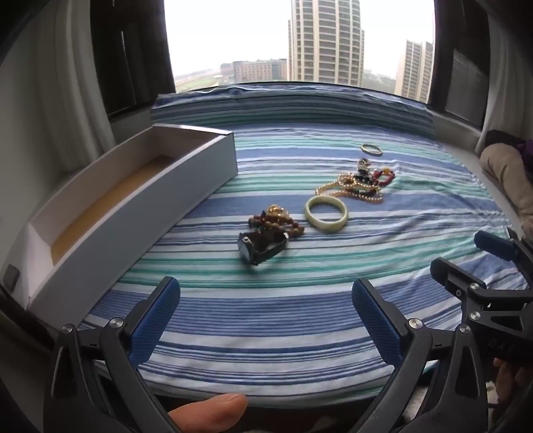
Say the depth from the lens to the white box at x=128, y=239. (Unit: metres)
Looks like 0.260 m.

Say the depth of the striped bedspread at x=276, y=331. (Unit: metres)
Looks like 0.213 m.

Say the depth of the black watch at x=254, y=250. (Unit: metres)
Looks like 0.262 m.

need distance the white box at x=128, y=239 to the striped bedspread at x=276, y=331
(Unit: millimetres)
Looks like 244 mm.

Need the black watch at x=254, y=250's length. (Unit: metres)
Looks like 0.067 m.

